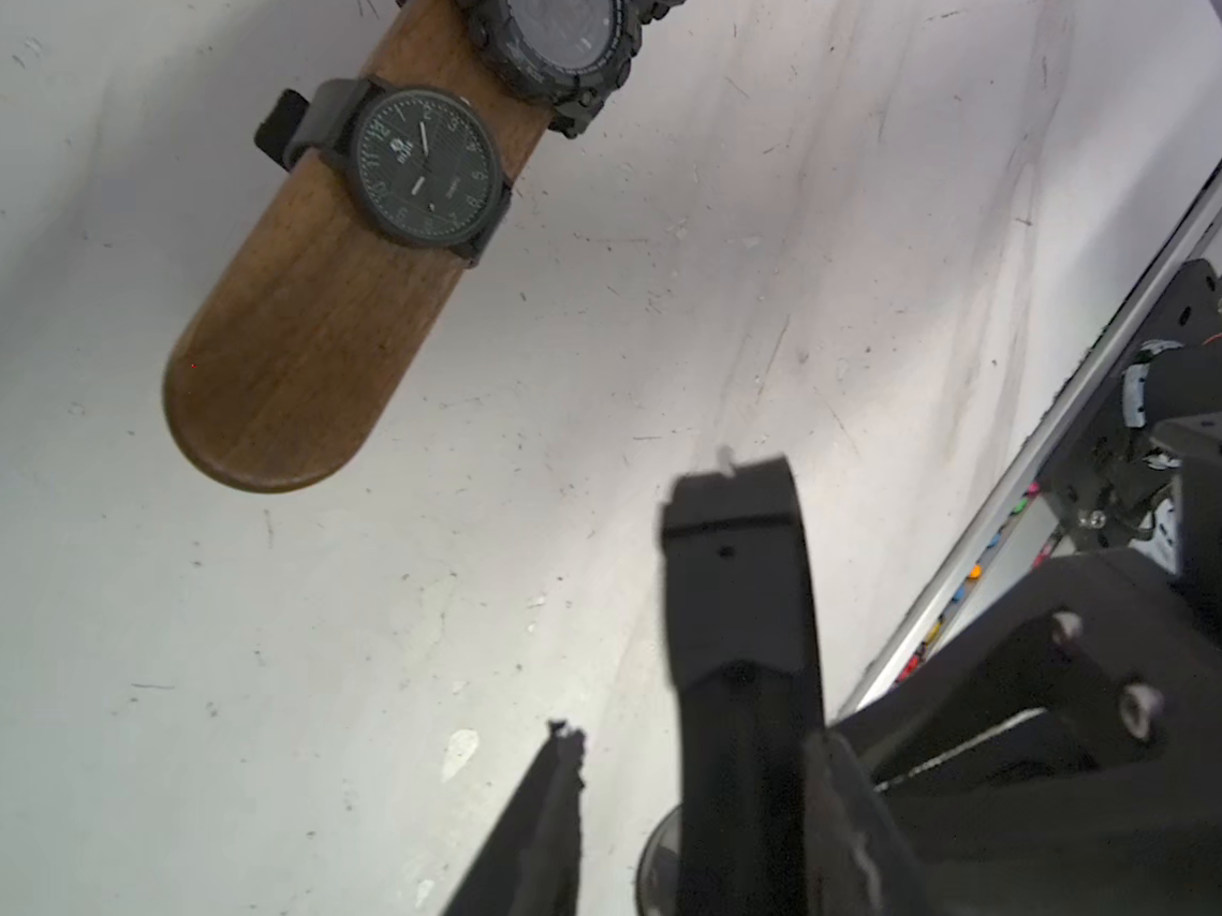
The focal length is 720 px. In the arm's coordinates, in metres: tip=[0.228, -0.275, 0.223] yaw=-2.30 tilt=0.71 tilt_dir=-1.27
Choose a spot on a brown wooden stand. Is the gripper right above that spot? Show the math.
Brown wooden stand: pixel (294, 352)
Where the gripper would land: (489, 570)
Gap right in the picture ≈ -0.062 m
Gap up in the picture ≈ 0.065 m
Picture right, in the arm's axes = (cos(yaw), sin(yaw)) = (cos(-2.30), sin(-2.30)) = (-0.666, -0.746)
Picture up, in the arm's axes = (-sin(yaw), cos(yaw)) = (0.746, -0.666)
Move = gap right * picture right + gap up * picture up = -0.062 * (-0.666, -0.746) + 0.065 * (0.746, -0.666) = (0.090, 0.003) m
Target = tip + move = (0.228, -0.275) + (0.090, 0.003) = (0.318, -0.272) m
Length of the move = sqrt(0.090^2 + 0.003^2) = 0.090 m
Lined up (within 0.02 m)? 0.090 >= 0.02, so no
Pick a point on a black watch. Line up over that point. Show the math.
Black watch: pixel (409, 146)
Where the gripper would land: (489, 570)
Gap right in the picture ≈ -0.037 m
Gap up in the picture ≈ 0.117 m
Picture right, in the arm's axes = (cos(yaw), sin(yaw)) = (cos(-2.30), sin(-2.30)) = (-0.666, -0.746)
Picture up, in the arm's axes = (-sin(yaw), cos(yaw)) = (0.746, -0.666)
Move = gap right * picture right + gap up * picture up = -0.037 * (-0.666, -0.746) + 0.117 * (0.746, -0.666) = (0.112, -0.050) m
Target = tip + move = (0.228, -0.275) + (0.112, -0.050) = (0.340, -0.325) m
Length of the move = sqrt(0.112^2 + (-0.050)^2) = 0.123 m
Already lined up (within 0.02 m)? 0.123 >= 0.02, so no
